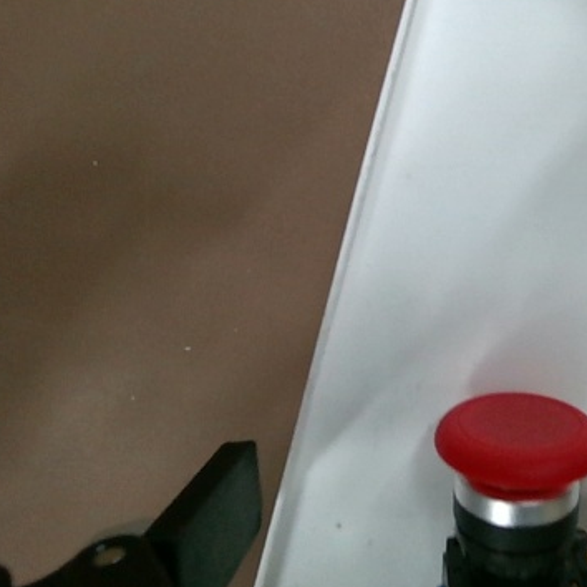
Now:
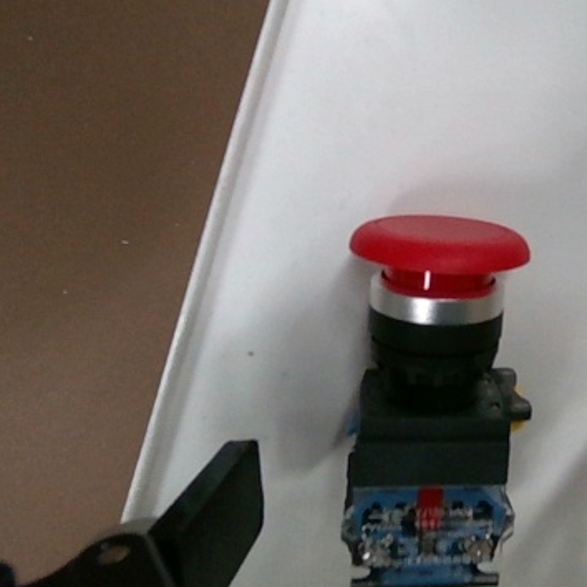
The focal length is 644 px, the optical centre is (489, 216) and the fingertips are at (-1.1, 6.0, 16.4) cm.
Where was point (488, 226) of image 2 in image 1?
[563, 413]
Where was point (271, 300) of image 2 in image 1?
[355, 476]
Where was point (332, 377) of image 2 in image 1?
[412, 540]
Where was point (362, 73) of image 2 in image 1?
[430, 262]
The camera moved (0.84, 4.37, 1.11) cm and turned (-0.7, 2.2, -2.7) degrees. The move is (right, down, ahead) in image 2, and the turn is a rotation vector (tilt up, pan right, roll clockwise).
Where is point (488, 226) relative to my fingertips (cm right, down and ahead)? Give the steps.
In image 1: (563, 413)
Lens distortion: small
With the camera's turn undone = (563, 413) rotated by (0.7, -2.2, 2.7) degrees = (529, 406)
Parallax in y = 406 − 226 = 180 px
Pixels from centre = 406 − 216 = 190 px
Depth = (focal length × move down − pixels from centre × move ahead) / parallax = (644 × 4.37 − 190 × 1.11) / 180 = (2814.28 − 210.9) / 180 = 2603.38 / 180 = 14.5 cm
Right of the camera = (x − centre x) × depth / focal length = (488 − 489) × 14.5 / 644 = 0.0 cm
Down from the camera = (y − centre y) × depth / focal length = (226 − 216) × 14.5 / 644 = 0.2 cm
From the fingertips = (right, down, depth) − fingertips = (0.0, 0.2, 14.5) − (-1.1, 6.0, 16.4) = (1.1, -5.8, -1.9) cm
If I closed now, would that point be between the fingertips? no
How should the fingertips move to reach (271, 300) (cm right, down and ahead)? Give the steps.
In image 1: (355, 476)
Lens distortion: small
With the camera's turn undone = (355, 476) rotated by (0.7, -2.2, 2.7) degrees = (318, 462)
Parallax in y = 462 − 300 = 162 px
Pixels from centre = 462 − 216 = 246 px
Depth = (focal length × move down − pixels from centre × move ahead) / parallax = (644 × 4.37 − 246 × 1.11) / 162 = (2814.28 − 273.06) / 162 = 2541.22 / 162 = 15.7 cm
Right of the camera = (x − centre x) × depth / focal length = (271 − 489) × 15.7 / 644 = -5.3 cm
Down from the camera = (y − centre y) × depth / focal length = (300 − 216) × 15.7 / 644 = 2.0 cm
From the fingertips = (right, down, depth) − fingertips = (-5.3, 2.0, 15.7) − (-1.1, 6.0, 16.4) = (-4.2, -4.0, -0.7) cm
If I closed now, would that point be between the fingertips? no
